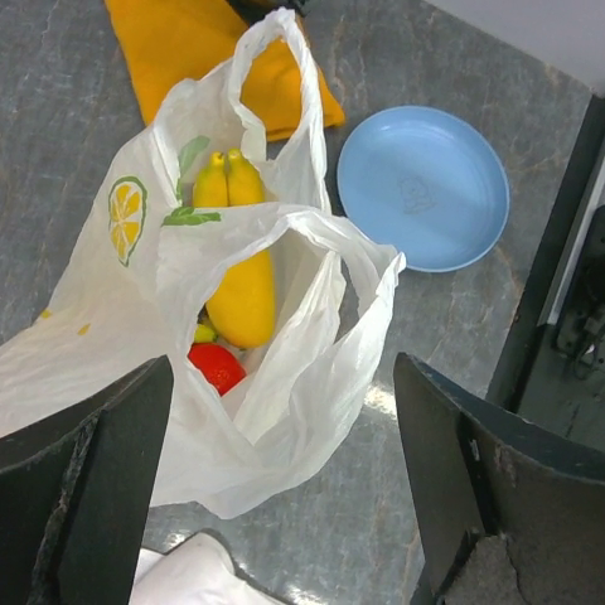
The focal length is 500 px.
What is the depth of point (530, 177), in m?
0.599
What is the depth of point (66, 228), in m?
0.506
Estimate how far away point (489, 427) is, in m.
0.090
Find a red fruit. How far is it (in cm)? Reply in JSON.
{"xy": [219, 366], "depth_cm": 41.8}
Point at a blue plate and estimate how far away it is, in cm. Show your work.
Location: (424, 188)
Edges: (353, 131), (497, 239)
Apparent size = sqrt((497 - 353)**2 + (239 - 131)**2) = 180 px
Real size ~ 20.0 cm
Distance = focal length * real size / apparent size = 500 * 20.0 / 180 = 55.6 cm
